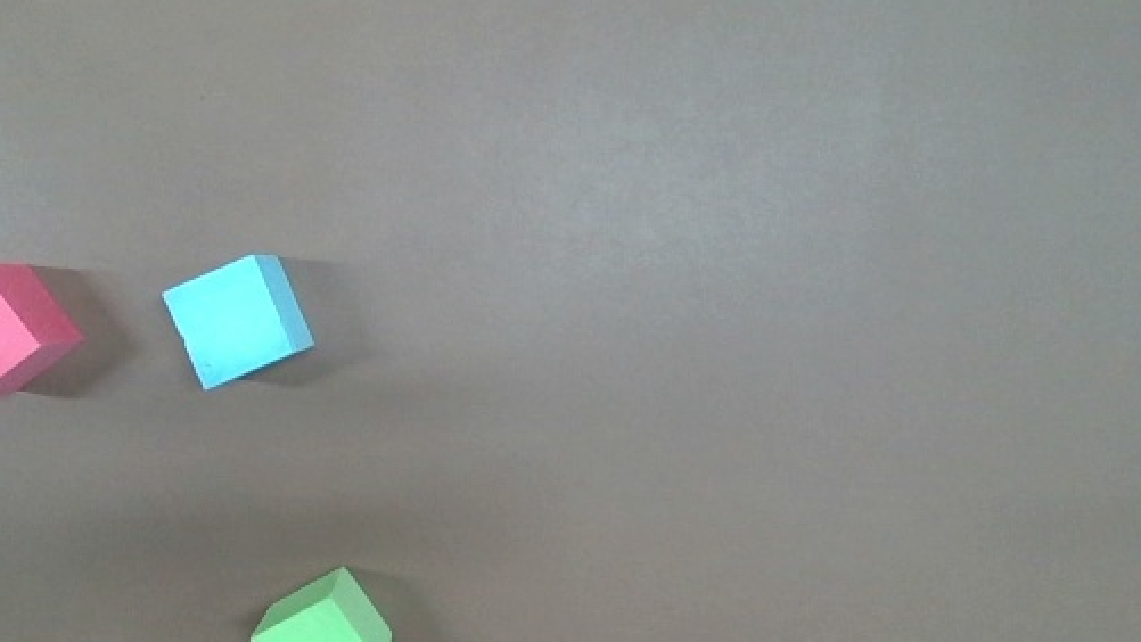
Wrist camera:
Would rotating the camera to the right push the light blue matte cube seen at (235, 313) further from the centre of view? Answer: yes
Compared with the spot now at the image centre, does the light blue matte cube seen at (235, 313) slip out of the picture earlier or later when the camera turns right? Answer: earlier
